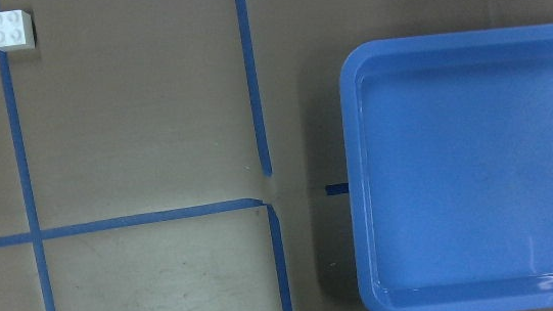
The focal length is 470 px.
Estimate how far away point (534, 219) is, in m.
0.474
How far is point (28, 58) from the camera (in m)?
0.466
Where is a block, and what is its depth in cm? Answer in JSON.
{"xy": [11, 31], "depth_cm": 44.5}
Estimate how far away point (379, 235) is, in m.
0.477
